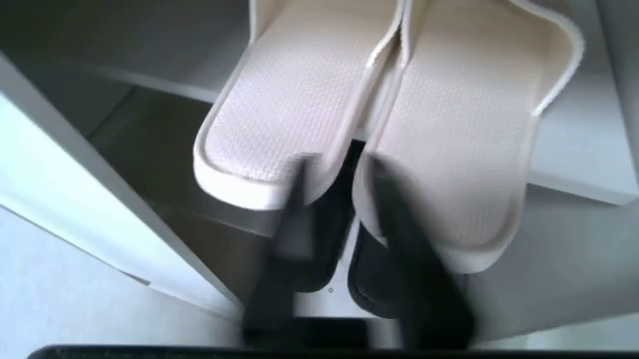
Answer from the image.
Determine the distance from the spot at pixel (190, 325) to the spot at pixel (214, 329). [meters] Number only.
0.058

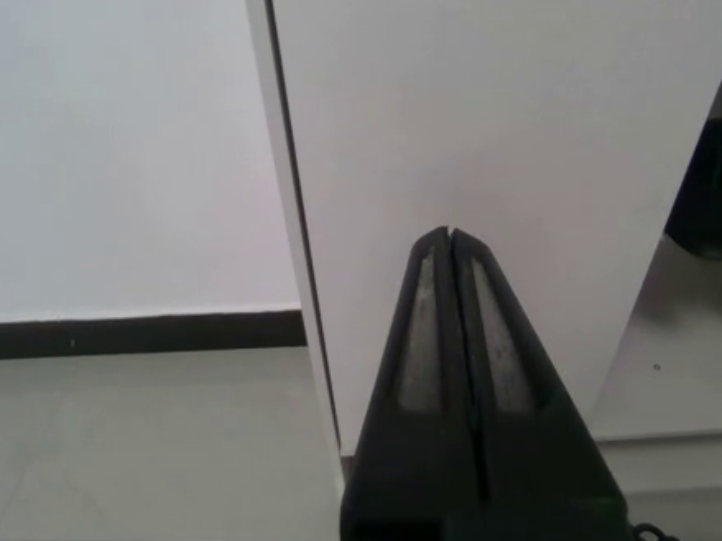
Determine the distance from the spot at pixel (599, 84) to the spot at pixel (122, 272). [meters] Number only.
0.658

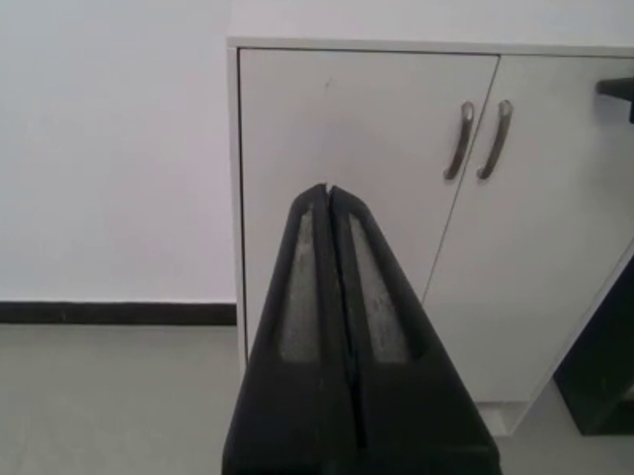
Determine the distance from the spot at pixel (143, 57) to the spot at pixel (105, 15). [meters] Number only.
0.077

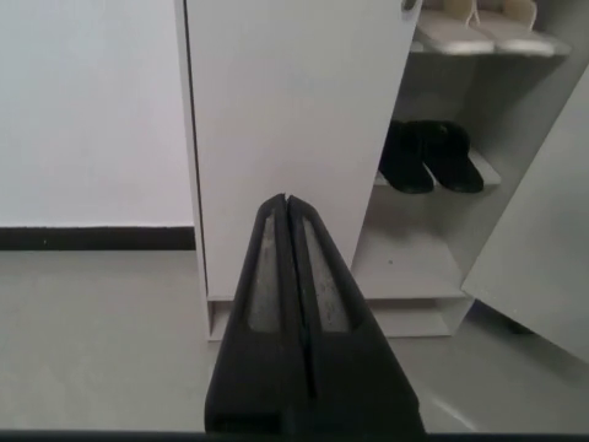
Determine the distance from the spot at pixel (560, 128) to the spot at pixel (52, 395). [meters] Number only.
0.941

